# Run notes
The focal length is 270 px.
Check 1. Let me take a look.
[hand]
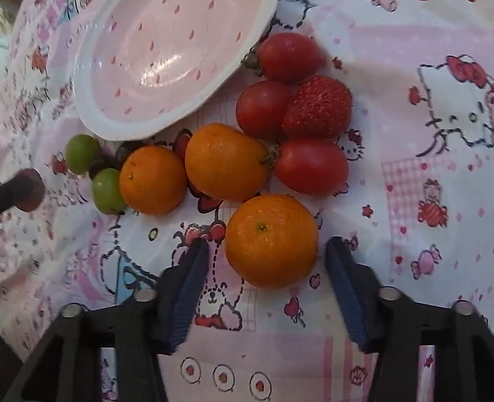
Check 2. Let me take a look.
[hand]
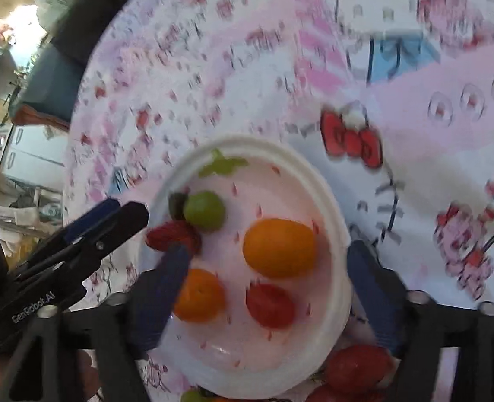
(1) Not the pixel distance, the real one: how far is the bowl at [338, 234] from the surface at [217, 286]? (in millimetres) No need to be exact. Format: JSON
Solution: {"value_mm": 102}
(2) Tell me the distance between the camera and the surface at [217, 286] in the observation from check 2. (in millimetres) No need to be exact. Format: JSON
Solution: {"value_mm": 193}
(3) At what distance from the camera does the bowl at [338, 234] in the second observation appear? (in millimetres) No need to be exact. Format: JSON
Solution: {"value_mm": 137}
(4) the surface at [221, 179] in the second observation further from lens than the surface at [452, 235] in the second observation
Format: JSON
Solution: {"value": true}
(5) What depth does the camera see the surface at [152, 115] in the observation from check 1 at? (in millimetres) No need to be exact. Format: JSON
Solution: {"value_mm": 169}
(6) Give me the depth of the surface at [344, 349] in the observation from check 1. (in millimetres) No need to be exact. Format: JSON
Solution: {"value_mm": 107}
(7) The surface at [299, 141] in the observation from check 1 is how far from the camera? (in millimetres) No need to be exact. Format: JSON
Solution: {"value_mm": 118}
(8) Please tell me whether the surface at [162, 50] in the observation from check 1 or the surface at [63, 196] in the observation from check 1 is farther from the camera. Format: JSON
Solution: {"value": "surface at [63, 196] in the observation from check 1"}
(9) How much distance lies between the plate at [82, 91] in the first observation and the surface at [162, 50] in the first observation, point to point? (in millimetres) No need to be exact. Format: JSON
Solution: {"value_mm": 83}
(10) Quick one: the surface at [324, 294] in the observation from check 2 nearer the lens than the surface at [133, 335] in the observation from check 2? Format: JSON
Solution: {"value": false}
